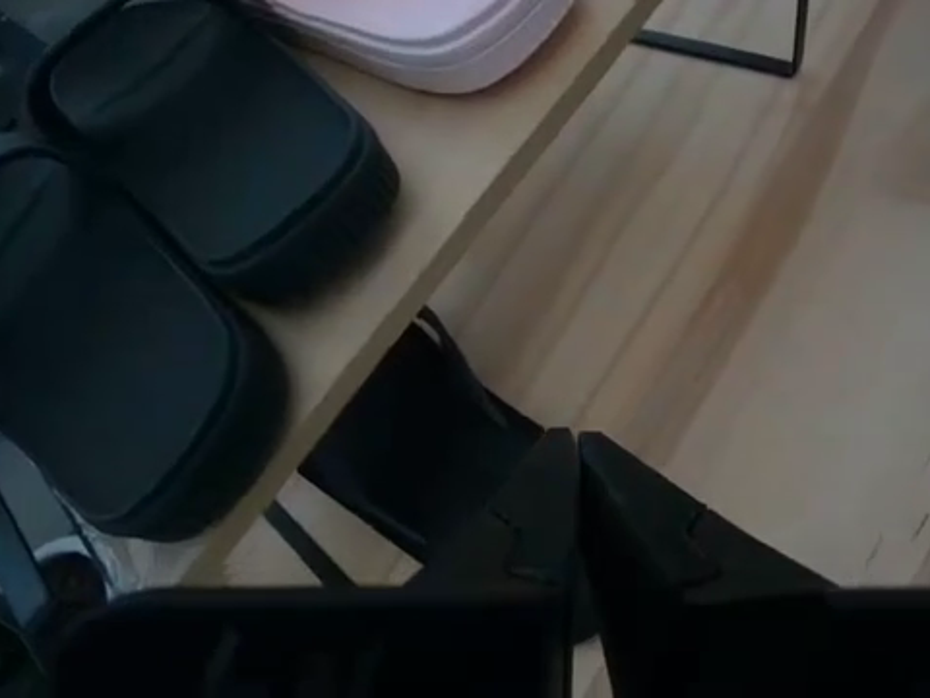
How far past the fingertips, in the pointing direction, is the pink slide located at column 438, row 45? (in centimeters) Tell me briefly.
The pink slide located at column 438, row 45: 14.2 cm.
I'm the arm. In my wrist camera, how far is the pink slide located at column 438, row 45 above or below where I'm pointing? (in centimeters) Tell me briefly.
I'd say 8.2 cm up.
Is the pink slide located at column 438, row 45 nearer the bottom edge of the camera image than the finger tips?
No.
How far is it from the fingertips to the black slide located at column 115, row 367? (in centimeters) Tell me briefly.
It measures 16.8 cm.
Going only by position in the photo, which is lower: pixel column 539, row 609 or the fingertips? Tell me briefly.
Pixel column 539, row 609 is lower in the photo.
